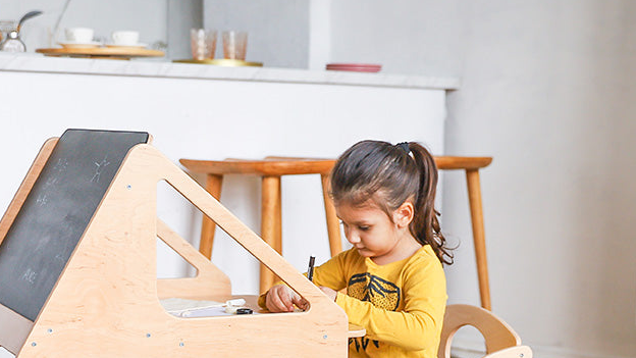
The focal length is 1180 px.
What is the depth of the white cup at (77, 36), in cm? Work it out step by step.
Opposite edges: (64, 35), (94, 35)
True span ~ 9.2 cm
Apparent span = 94 - 64 = 30 px
Distance = focal length * true span / apparent span = 1180 * 9.2 / 30 = 361.9 cm
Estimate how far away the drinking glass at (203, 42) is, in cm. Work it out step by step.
Opposite edges: (201, 28), (201, 60)
True span ~ 11.1 cm
Apparent span = 60 - 28 = 32 px
Distance = focal length * true span / apparent span = 1180 * 11.1 / 32 = 409.3 cm
